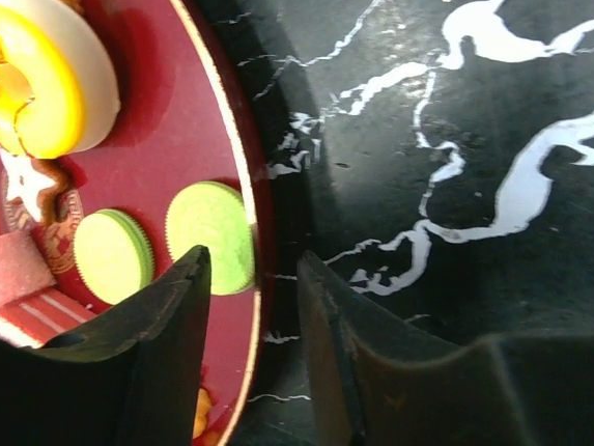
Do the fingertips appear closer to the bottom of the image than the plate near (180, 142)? Yes.
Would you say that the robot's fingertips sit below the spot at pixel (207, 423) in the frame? No.
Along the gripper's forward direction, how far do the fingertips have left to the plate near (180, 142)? Looks like 5.0 cm.
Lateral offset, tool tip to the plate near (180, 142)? Roughly 2.9 cm to the left for the plate near (180, 142).
